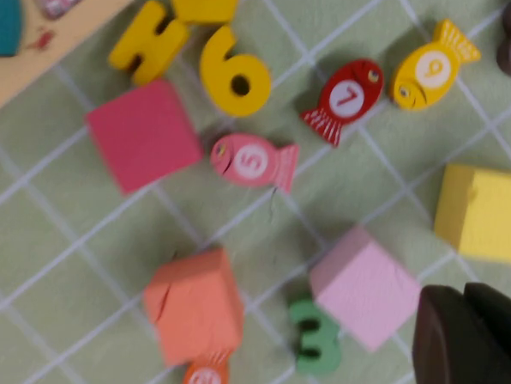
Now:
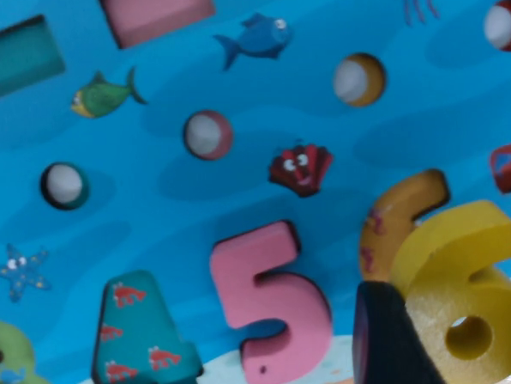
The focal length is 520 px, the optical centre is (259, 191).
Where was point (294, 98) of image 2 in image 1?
out of view
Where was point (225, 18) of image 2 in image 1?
out of view
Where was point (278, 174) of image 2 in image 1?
out of view
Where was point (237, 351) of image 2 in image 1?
out of view
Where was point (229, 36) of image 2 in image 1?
out of view
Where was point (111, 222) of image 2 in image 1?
out of view
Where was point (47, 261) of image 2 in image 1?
out of view
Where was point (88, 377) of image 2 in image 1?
out of view
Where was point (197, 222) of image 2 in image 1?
out of view
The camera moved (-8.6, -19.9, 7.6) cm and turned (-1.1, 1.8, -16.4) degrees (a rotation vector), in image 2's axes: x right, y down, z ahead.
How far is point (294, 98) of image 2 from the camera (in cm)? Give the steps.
Match in image 1: out of view, so can't triangulate
Depth ≈ 12.4 cm
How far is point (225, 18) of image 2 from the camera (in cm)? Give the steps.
Match in image 1: out of view, so can't triangulate
Depth ≈ 12.1 cm
